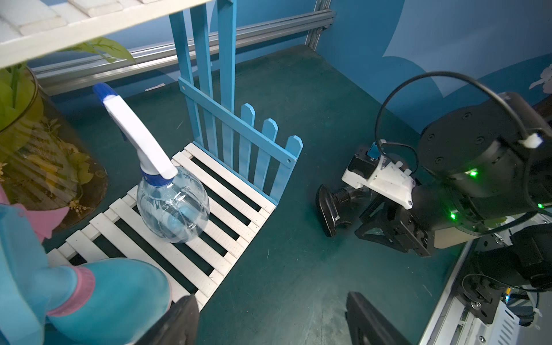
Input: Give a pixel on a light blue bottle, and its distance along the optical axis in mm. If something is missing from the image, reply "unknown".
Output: (113, 295), 168 mm
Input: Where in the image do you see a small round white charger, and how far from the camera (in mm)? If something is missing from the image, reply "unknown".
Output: unknown
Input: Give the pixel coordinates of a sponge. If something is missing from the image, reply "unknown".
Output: unknown
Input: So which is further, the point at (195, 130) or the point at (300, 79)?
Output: the point at (300, 79)
